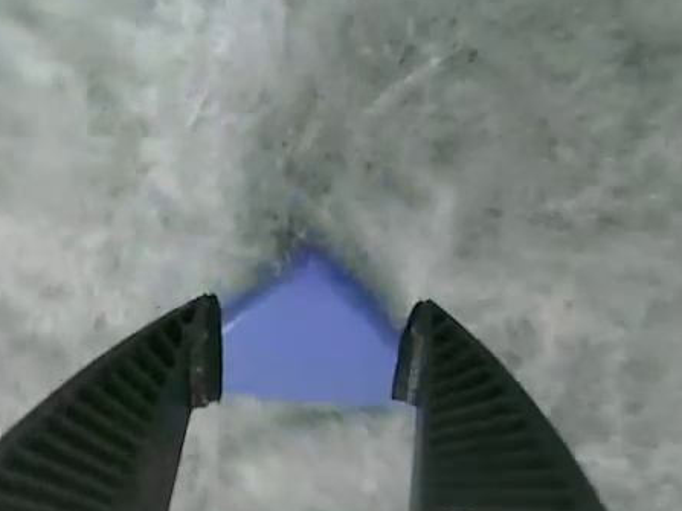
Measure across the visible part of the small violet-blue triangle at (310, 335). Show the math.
True span: about 3.2 cm
Edge pixels: (306, 403), (317, 251)
Span in the image = sqrt((317 - 306)^2 + (403 - 251)^2) = 152 px
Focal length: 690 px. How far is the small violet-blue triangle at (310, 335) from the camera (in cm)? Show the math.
Distance from the camera = focal length * true span / span in the image = 690 * 3.2 / 152 = 14.5 cm
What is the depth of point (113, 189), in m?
0.134
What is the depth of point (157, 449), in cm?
9.4
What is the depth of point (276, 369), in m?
0.139
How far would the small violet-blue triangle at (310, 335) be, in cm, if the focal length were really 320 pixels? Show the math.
Distance from the camera = focal length * true span / span in the image = 320 * 3.2 / 152 = 6.7 cm
